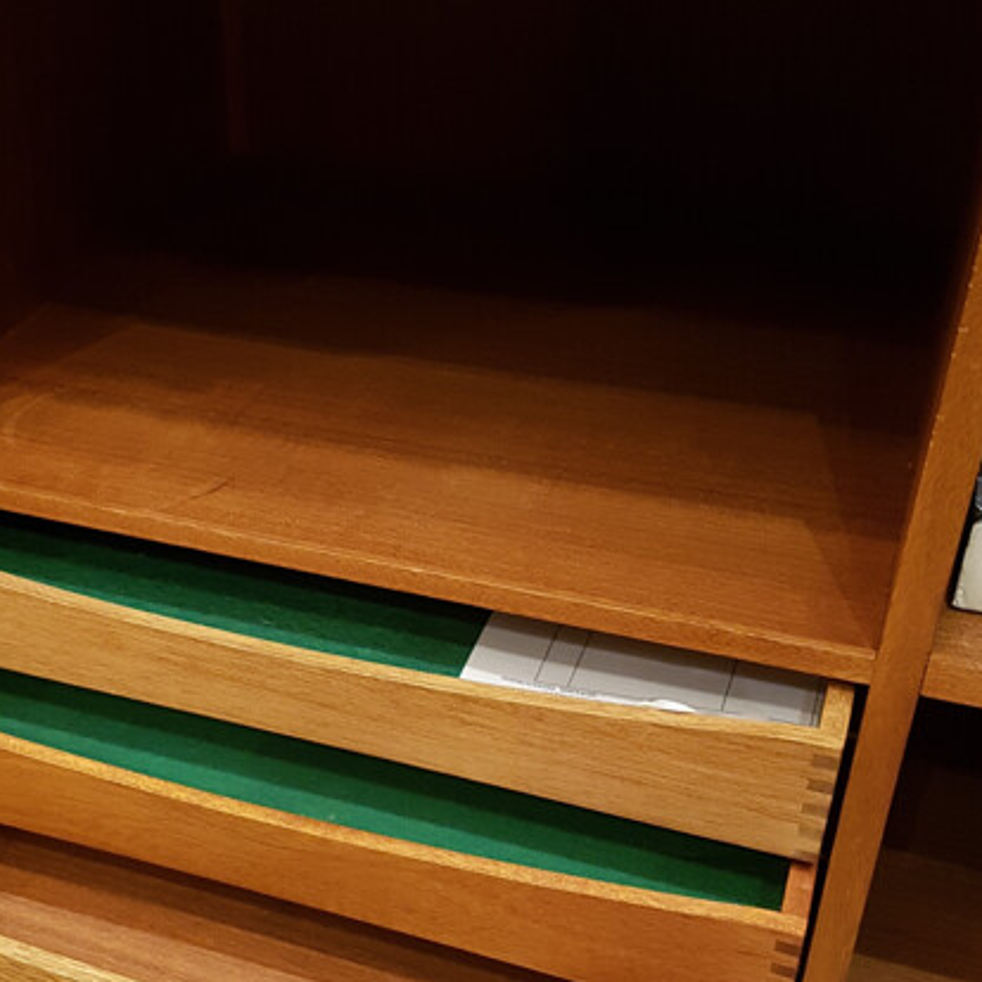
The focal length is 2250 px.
> Range to the white document @ [636, 674]?
~40.8 inches.
> I need the actual distance from the oak drawer box @ [319, 665] to the shelf board @ [463, 444], not the on-screen one.
~5.8 inches.
> Depth reading at the oak drawer box @ [319, 665]?
~40.4 inches.
